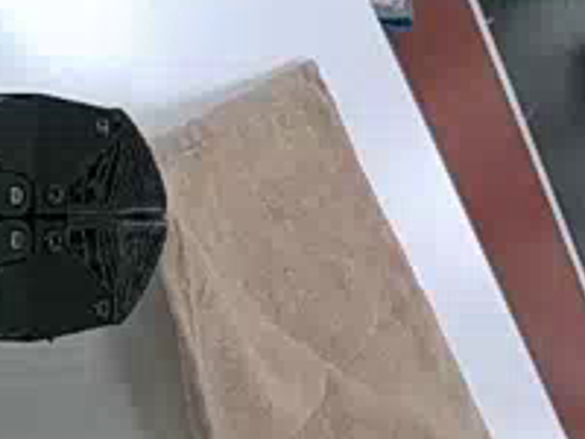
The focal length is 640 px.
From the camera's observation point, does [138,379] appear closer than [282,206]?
Yes

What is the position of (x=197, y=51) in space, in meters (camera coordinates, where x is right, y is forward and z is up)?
(-0.057, 0.401, 0.104)

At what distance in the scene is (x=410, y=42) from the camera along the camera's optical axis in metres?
2.313

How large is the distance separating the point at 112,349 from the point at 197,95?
15.9cm

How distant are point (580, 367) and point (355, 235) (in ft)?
9.353

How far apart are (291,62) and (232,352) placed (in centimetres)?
21.9

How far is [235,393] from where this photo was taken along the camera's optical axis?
34.9 centimetres

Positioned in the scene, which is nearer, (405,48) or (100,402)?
(100,402)

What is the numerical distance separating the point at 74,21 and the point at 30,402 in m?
0.188

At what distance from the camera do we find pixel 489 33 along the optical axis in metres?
2.969

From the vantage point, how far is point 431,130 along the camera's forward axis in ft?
7.498

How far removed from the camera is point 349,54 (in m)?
0.523

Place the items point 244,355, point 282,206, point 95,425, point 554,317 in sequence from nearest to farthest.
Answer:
point 95,425 < point 244,355 < point 282,206 < point 554,317

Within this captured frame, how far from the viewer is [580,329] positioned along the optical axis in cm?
298.9

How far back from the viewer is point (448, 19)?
2.627 meters

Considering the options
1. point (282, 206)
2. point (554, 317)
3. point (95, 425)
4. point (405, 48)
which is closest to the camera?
point (95, 425)

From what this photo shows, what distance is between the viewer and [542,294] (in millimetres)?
2711

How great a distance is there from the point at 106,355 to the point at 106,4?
0.187m

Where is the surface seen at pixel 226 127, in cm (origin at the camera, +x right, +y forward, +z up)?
(-3.9, 39.8, 5.7)

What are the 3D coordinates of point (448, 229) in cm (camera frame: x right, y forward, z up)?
(14.7, 58.0, -1.0)

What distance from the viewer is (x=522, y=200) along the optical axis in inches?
109.20

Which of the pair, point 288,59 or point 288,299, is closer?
point 288,299

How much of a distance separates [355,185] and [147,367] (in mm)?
212
